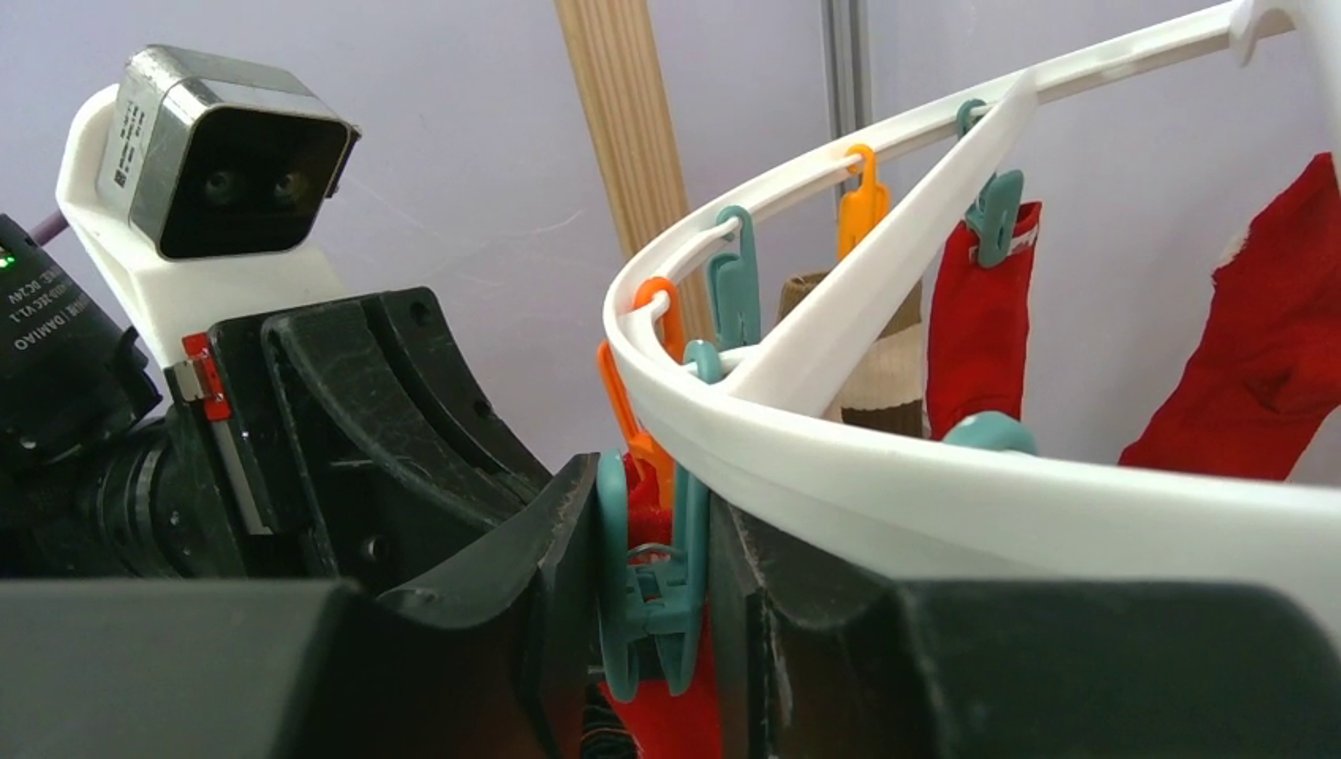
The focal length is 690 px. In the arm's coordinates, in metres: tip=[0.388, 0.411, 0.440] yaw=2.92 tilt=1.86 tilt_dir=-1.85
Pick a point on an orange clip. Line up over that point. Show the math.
Orange clip: pixel (649, 454)
Where the gripper would land: (648, 470)
Offset right in the image ≈ 0.002 m
Offset up in the image ≈ -0.008 m (as if seen from straight overhead; perspective puts the point's pixel above the landing spot)
Image right, in the arm's axes = (cos(yaw), sin(yaw)) = (cos(2.92), sin(2.92)) = (-0.976, 0.220)
Image up, in the arm's axes = (-sin(yaw), cos(yaw)) = (-0.220, -0.976)
Move = offset right · image right + offset up · image up = 0.002 · (-0.976, 0.220) + (-0.008) · (-0.220, -0.976) = (0.000, 0.008) m
Target = tip + move = (0.388, 0.411) + (0.000, 0.008) = (0.388, 0.419) m
Distance to move = √(0.000² + 0.008²) = 0.008 m
Lined up before moving (within 0.02 m)? 0.008 < 0.02, so yes
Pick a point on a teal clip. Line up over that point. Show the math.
Teal clip: pixel (649, 592)
Where the gripper would land: (648, 470)
Offset right in the image ≈ -0.002 m
Offset up in the image ≈ -0.025 m
Image right, in the arm's axes = (cos(yaw), sin(yaw)) = (cos(2.92), sin(2.92)) = (-0.976, 0.220)
Image up, in the arm's axes = (-sin(yaw), cos(yaw)) = (-0.220, -0.976)
Move = offset right · image right + offset up · image up = -0.002 · (-0.976, 0.220) + (-0.025) · (-0.220, -0.976) = (0.007, 0.024) m
Target = tip + move = (0.388, 0.411) + (0.007, 0.024) = (0.395, 0.435) m
Distance to move = √(0.007² + 0.024²) = 0.025 m
Lined up before moving (within 0.02 m)? 0.025 ≥ 0.02, so no
